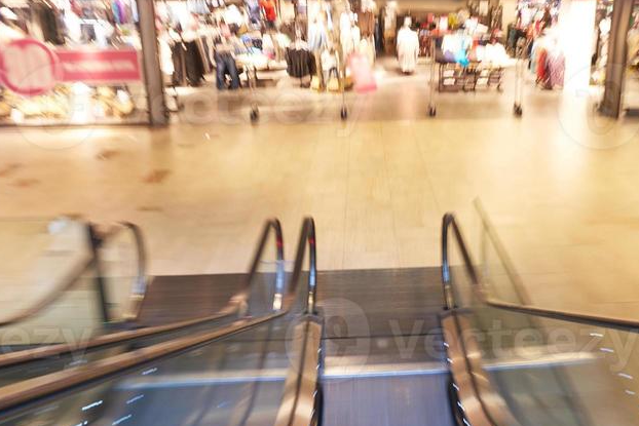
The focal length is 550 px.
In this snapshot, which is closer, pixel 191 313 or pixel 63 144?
pixel 191 313

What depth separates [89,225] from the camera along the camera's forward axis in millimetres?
3983

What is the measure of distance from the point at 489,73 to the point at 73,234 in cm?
777

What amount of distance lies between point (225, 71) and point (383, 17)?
477 centimetres

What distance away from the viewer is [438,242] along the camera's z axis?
5.44 metres

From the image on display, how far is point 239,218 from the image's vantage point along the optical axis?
619 centimetres

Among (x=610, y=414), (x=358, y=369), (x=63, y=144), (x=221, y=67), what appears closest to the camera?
(x=610, y=414)

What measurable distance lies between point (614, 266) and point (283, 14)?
27.5 ft

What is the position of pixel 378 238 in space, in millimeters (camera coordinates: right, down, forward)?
(640, 210, 5579)

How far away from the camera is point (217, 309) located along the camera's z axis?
482 centimetres

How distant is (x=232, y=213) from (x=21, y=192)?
2.58 m

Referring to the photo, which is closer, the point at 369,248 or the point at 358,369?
the point at 358,369

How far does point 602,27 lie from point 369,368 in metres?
7.78

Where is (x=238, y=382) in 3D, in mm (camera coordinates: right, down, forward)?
(-456, 1019, 3778)

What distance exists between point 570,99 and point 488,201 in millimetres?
4643

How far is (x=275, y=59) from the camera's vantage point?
1100cm

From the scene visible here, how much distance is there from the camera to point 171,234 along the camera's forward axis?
594cm

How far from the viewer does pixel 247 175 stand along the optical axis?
7.17 m

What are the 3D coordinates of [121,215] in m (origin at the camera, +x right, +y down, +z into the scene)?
(-2.04, -0.05, 6.37)

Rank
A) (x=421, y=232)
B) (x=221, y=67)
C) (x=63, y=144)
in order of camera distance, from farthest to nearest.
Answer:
(x=221, y=67) > (x=63, y=144) > (x=421, y=232)

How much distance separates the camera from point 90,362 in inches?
85.7

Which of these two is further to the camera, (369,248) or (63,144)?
(63,144)

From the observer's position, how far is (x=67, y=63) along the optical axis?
882cm
